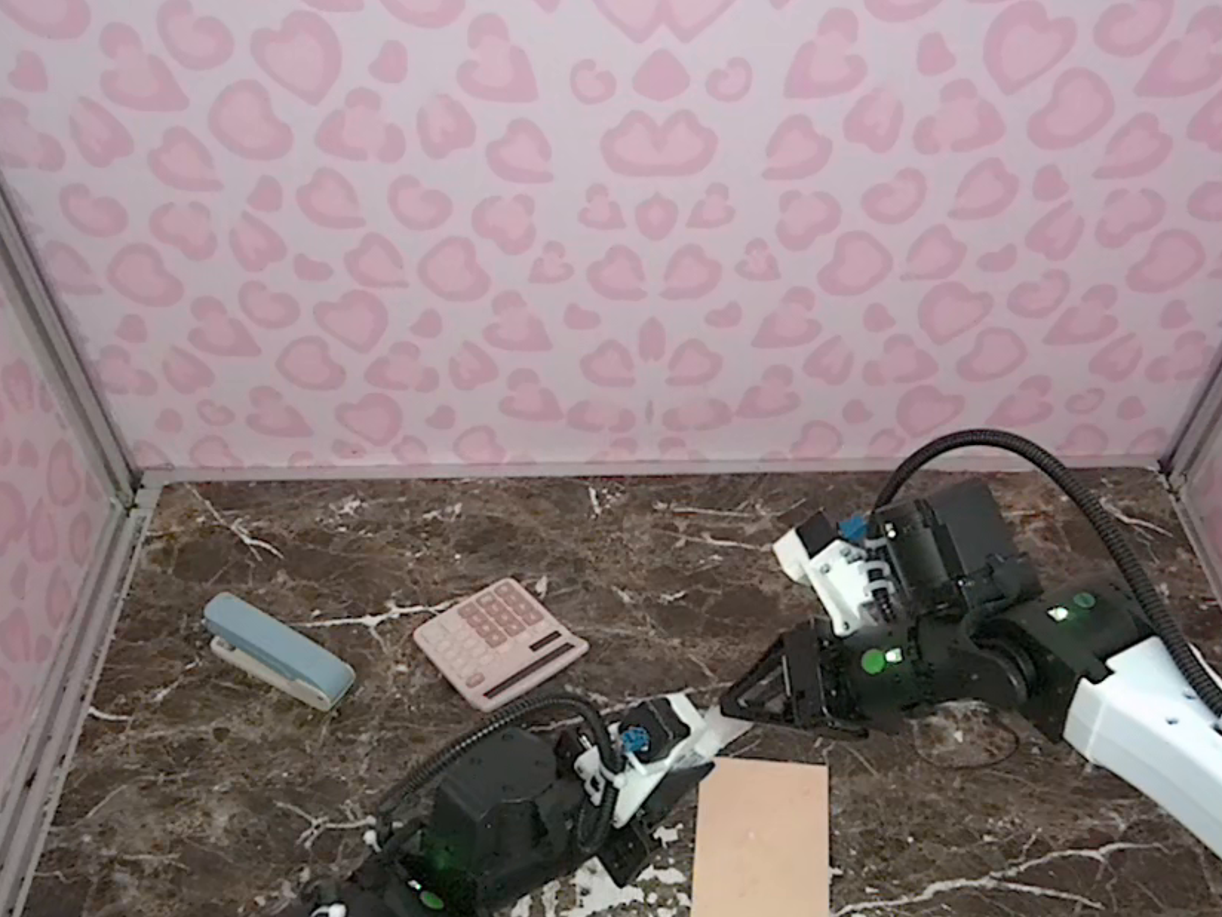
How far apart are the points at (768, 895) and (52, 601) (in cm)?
77.9
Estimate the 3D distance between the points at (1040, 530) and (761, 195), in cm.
46.7
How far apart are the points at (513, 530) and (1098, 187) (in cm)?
64.9
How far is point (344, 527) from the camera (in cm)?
118.8
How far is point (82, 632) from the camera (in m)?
1.152
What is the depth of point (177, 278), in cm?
108.2
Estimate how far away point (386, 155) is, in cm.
99.2
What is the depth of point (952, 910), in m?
0.911
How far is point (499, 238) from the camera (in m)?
1.057
